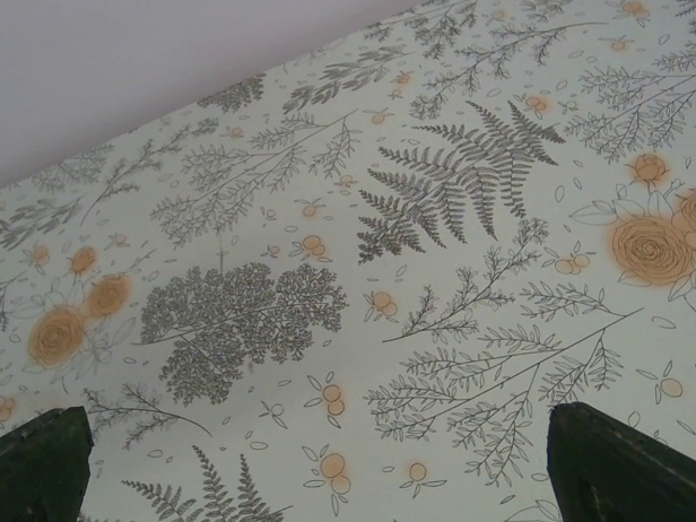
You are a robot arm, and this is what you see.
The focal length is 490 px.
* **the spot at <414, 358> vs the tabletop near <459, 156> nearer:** spot at <414, 358>
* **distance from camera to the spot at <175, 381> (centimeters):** 28.2
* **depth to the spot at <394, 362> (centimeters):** 27.4
